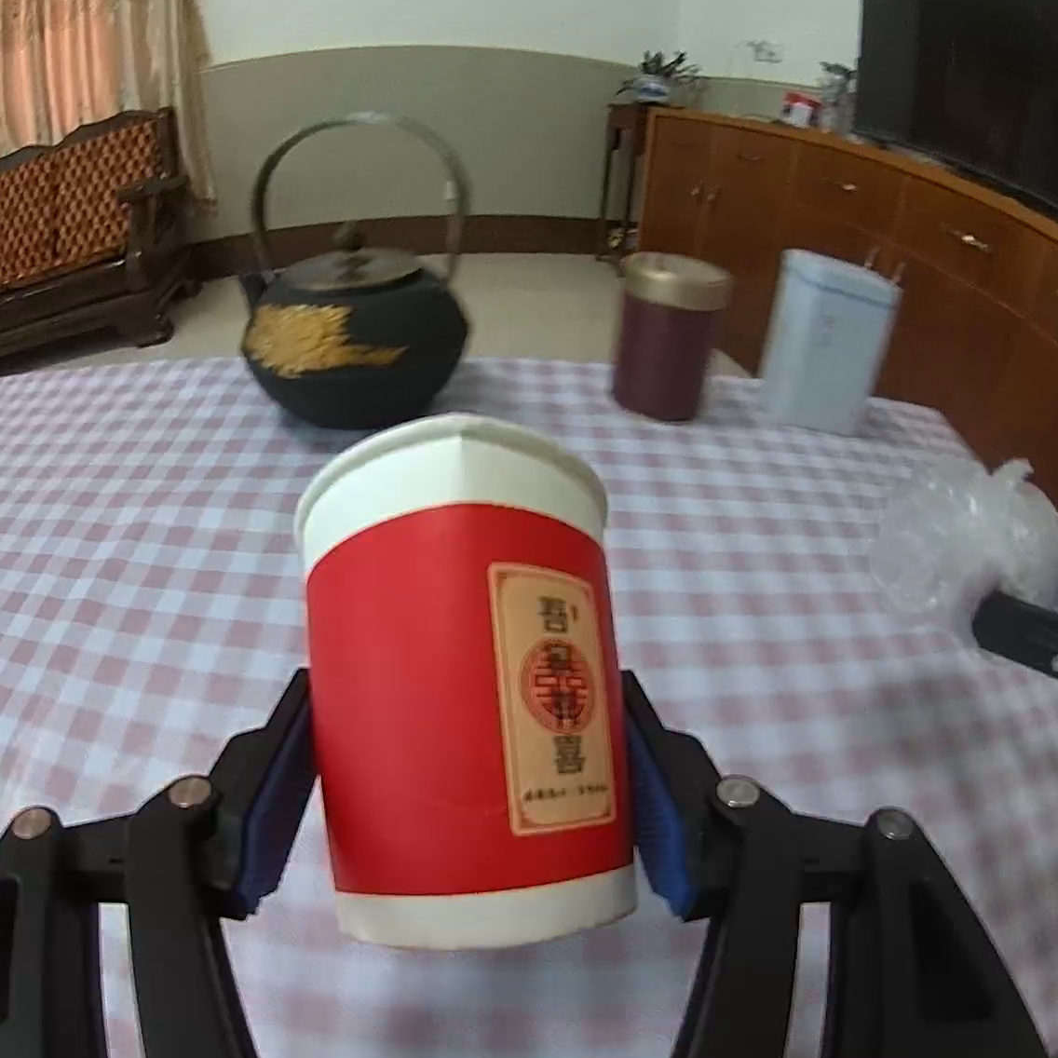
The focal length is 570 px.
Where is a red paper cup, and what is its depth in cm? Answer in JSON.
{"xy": [468, 736], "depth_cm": 7.6}
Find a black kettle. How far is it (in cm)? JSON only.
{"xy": [355, 336], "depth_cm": 28.7}
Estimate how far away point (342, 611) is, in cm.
9.0
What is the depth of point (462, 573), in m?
0.084
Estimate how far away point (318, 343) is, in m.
0.287
